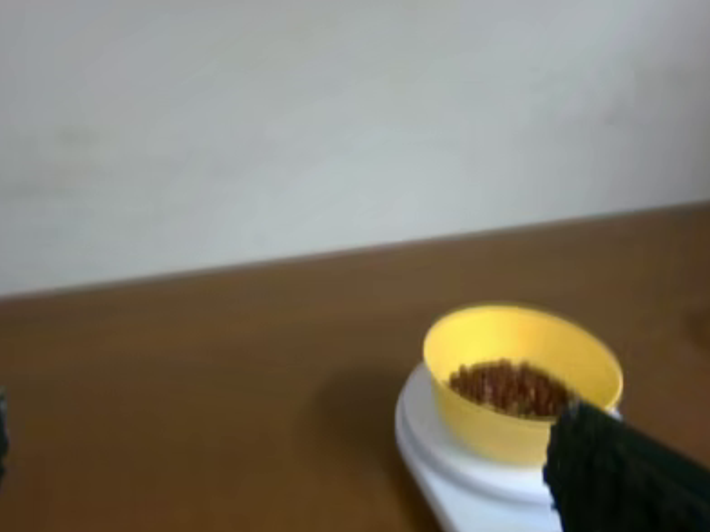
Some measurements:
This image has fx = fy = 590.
Q1. Am I to the right of the pale-yellow bowl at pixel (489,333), meaning I should slide left? Return a boolean.
A1. false

Q2. Distance of the pale-yellow bowl from the lens in mm?
A2. 428 mm

